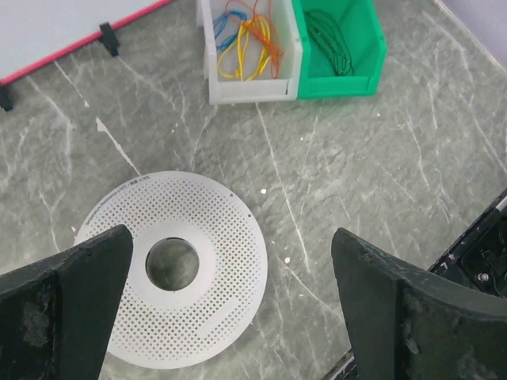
How much lateral travel brings the tool tip in line with the white perforated spool? Measure in inches. Answer: 2.7 in to the left
How far is the white perforated spool beyond where the jaws currently end, along the gripper axis? Measure in inches. Answer: 3.4 in
